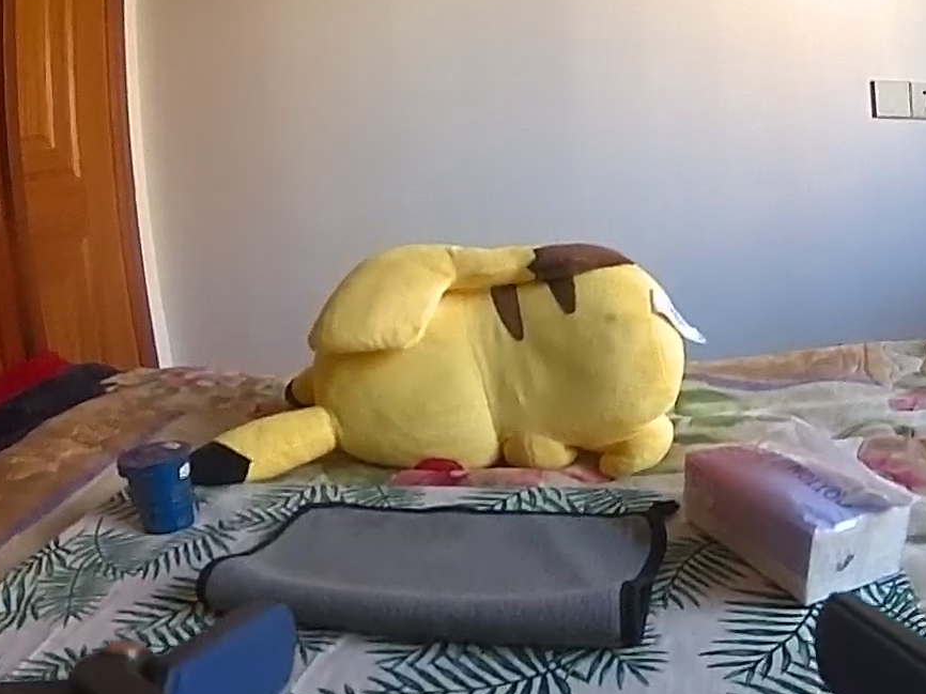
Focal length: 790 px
In this photo, the way the pink tissue pack must go, left or right, to reach the yellow plush toy is left.
the pink tissue pack is the destination; in depth from the camera, the yellow plush toy goes closer
The way the yellow plush toy must go, vertically in the frame, to land at the pink tissue pack is down.
